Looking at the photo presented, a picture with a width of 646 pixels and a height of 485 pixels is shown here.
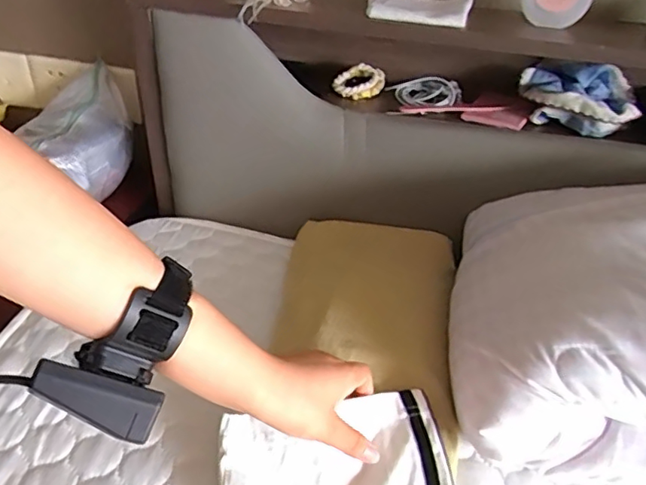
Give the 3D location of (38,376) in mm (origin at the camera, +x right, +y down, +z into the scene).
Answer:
(-151, 71, 293)

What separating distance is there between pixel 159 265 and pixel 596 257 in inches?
13.01

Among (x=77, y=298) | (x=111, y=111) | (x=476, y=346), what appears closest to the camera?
(x=77, y=298)

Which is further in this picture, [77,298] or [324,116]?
[324,116]

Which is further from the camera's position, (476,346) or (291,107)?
(291,107)

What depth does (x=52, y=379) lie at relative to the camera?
295mm

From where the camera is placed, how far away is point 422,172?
2.081 feet

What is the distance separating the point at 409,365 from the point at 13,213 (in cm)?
34.2

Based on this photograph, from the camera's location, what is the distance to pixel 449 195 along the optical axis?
2.075 ft

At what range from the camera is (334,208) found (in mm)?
666

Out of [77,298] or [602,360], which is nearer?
[77,298]

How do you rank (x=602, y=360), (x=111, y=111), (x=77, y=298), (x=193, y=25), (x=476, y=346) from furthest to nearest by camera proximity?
(x=111, y=111)
(x=193, y=25)
(x=476, y=346)
(x=602, y=360)
(x=77, y=298)

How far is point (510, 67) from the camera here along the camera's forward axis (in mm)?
640

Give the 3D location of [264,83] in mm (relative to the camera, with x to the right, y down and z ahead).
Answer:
(-63, -172, 598)

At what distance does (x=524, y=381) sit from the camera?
401mm

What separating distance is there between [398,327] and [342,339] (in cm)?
6.3

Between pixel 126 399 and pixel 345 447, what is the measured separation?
0.162 meters

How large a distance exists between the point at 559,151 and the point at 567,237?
14.4 centimetres

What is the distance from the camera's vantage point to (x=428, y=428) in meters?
0.445

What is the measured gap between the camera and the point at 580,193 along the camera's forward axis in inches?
21.74

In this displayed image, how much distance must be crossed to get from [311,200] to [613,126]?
0.336 metres

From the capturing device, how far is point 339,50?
678mm

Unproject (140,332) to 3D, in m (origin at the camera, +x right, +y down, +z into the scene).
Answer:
(-0.097, 0.048, 0.295)
